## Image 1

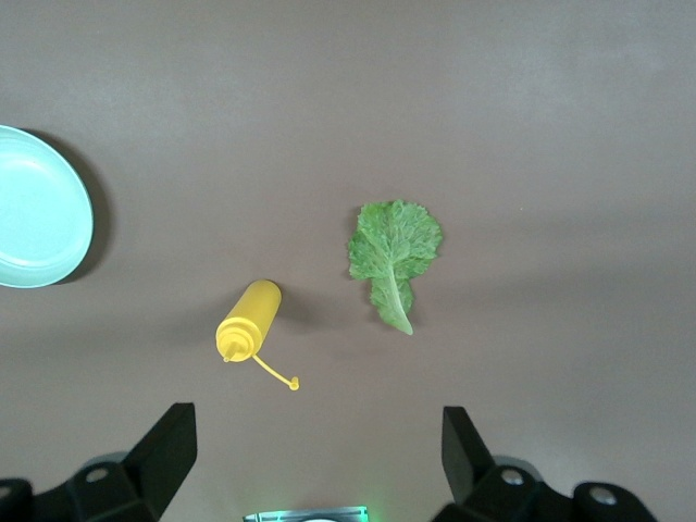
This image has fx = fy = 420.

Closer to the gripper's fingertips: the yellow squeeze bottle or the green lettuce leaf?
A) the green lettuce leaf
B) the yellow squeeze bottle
B

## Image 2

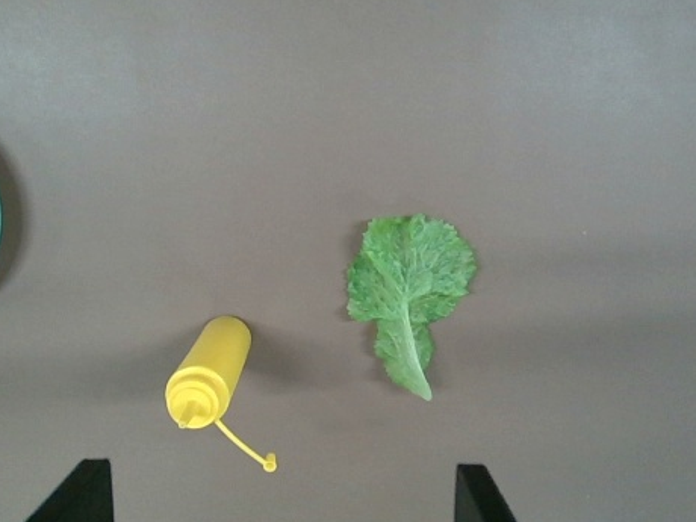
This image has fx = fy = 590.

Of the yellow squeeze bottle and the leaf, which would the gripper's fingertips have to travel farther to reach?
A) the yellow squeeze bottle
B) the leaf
B

